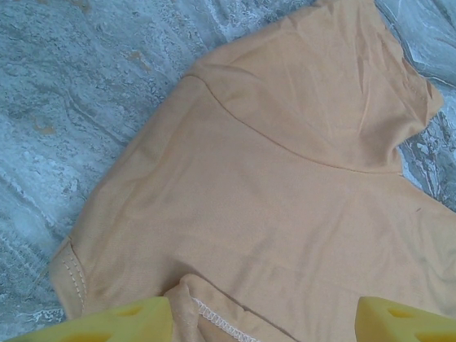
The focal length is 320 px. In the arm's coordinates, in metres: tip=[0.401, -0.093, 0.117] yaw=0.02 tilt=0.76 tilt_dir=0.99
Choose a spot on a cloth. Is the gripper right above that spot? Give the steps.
Cloth: pixel (260, 186)
Where the gripper would land: (180, 281)
Offset right in the image ≈ 0.050 m
Offset up in the image ≈ 0.059 m
Image right, in the arm's axes = (cos(yaw), sin(yaw)) = (cos(0.02), sin(0.02)) = (1.000, 0.020)
Image up, in the arm's axes = (-sin(yaw), cos(yaw)) = (-0.020, 1.000)
Move = offset right × image right + offset up × image up = 0.050 × (1.000, 0.020) + 0.059 × (-0.020, 1.000) = (0.049, 0.060) m
New position = tip + move = (0.401, -0.093) + (0.049, 0.060) = (0.450, -0.033) m
Length of the move = √(0.049² + 0.060²) = 0.077 m
Lined up (within 0.02 m)? 0.077 ≥ 0.02, so no
